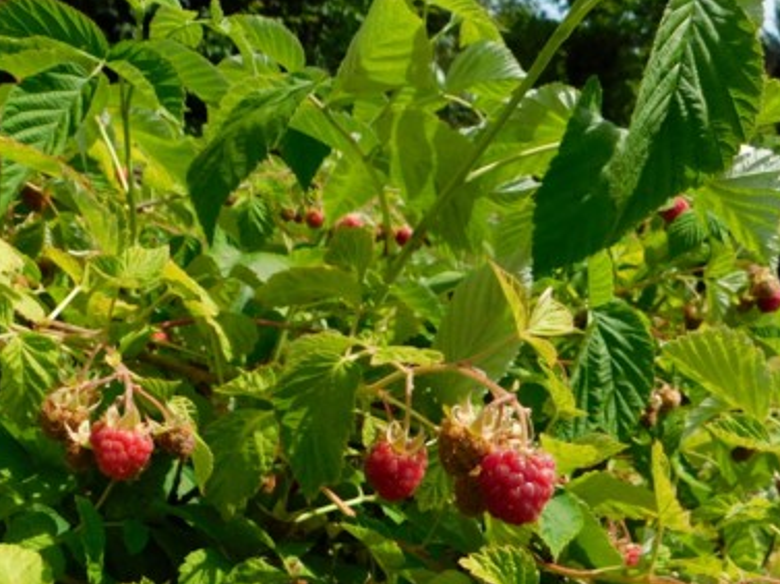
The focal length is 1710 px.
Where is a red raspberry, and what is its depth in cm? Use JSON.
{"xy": [516, 483], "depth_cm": 46.8}
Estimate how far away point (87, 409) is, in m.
0.51
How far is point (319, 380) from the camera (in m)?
0.50
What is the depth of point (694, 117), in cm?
42.0
